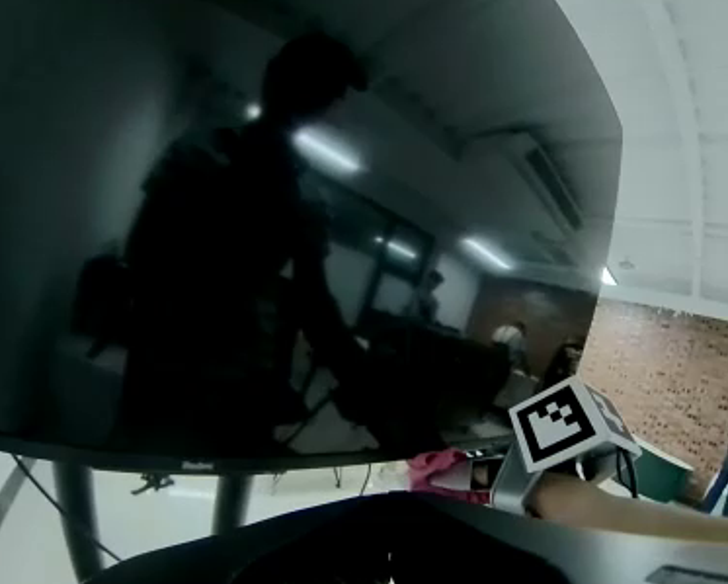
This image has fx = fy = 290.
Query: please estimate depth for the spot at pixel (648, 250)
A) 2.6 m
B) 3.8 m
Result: A) 2.6 m
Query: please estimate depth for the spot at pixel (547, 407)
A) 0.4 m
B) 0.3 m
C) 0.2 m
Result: C) 0.2 m
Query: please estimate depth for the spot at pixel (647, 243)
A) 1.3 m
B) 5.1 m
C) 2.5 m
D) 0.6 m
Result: C) 2.5 m
